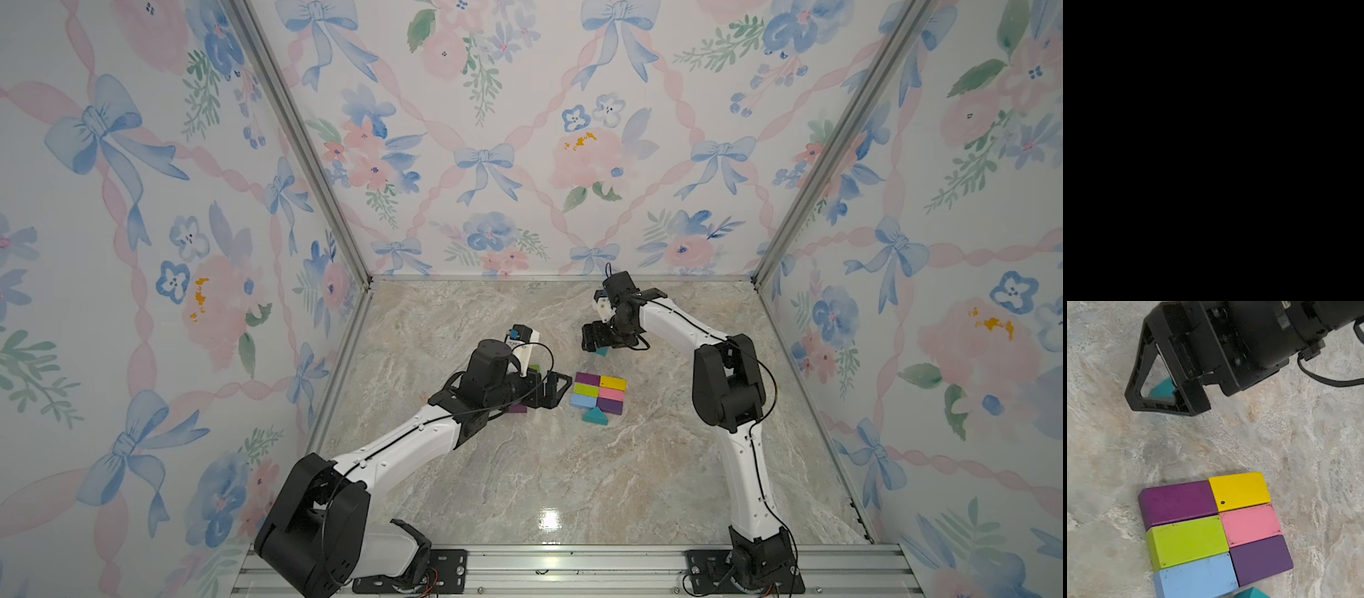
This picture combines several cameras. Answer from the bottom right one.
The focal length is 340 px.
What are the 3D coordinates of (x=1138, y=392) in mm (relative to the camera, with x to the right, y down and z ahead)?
(-60, -41, 281)

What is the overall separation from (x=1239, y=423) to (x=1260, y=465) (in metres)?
0.049

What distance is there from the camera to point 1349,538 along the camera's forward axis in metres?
0.362

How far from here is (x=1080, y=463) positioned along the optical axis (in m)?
0.267

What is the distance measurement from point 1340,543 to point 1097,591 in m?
0.246

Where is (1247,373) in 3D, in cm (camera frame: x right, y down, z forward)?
(2.3, -4.9, 24.1)

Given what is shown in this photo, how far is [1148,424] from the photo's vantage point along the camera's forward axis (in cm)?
31.3

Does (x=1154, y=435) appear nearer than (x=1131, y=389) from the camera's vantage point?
No

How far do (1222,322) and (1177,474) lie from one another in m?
0.126

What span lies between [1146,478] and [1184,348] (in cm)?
10.8

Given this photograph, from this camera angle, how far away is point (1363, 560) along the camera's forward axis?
1.171 feet

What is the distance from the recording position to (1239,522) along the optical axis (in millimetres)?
290

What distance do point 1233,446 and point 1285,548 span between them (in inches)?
4.22

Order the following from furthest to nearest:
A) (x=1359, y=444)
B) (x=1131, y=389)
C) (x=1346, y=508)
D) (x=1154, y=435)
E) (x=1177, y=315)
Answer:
(x=1359, y=444) → (x=1346, y=508) → (x=1154, y=435) → (x=1131, y=389) → (x=1177, y=315)

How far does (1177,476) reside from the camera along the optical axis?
0.302 meters

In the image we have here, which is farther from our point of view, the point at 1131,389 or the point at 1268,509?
the point at 1268,509

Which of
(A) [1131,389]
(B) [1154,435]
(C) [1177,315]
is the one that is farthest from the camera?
(B) [1154,435]

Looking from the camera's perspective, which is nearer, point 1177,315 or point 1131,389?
point 1177,315

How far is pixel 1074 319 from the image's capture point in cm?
33.0

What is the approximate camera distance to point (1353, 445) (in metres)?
0.445

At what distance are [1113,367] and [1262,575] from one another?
21.7 centimetres

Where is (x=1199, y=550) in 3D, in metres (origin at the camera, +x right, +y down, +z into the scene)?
(-0.011, 0.074, 0.262)

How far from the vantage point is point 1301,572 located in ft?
1.029
